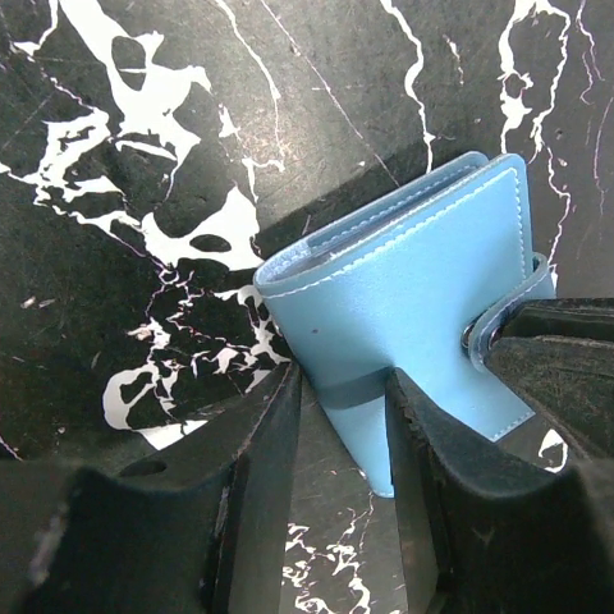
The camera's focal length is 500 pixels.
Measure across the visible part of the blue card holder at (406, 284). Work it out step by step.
Actual span ≈ 8.3 cm
Opposite edges: (312, 385), (545, 260)
Apparent span = sqrt((545 - 312)^2 + (385 - 260)^2) = 264 px
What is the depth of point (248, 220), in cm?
12.6
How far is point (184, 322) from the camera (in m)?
0.132
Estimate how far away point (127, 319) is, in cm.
12.5
